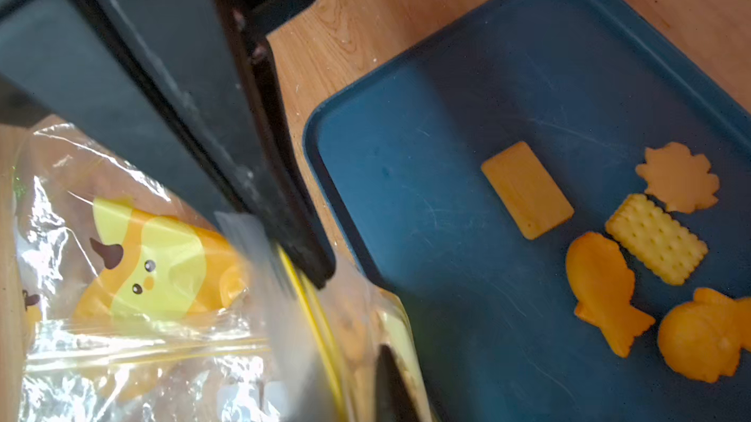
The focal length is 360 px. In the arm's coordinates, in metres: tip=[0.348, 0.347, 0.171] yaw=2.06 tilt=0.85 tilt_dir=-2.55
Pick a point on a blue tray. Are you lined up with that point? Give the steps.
Blue tray: pixel (550, 69)
Going straight down, the gripper lands at: (356, 367)
Gap right in the image ≈ 0.133 m
Gap up in the image ≈ 0.180 m
Image right, in the arm's axes = (cos(yaw), sin(yaw)) = (cos(2.06), sin(2.06)) = (-0.470, 0.883)
Image up, in the arm's axes = (-sin(yaw), cos(yaw)) = (-0.883, -0.470)
Move = gap right × image right + gap up × image up = 0.133 × (-0.470, 0.883) + 0.180 × (-0.883, -0.470) = (-0.221, 0.033) m
Goal = tip + move = (0.348, 0.347) + (-0.221, 0.033) = (0.127, 0.380) m
Distance to move = √((-0.221)² + 0.033²) = 0.223 m
Lined up (within 0.02 m)? 0.223 ≥ 0.02, so no
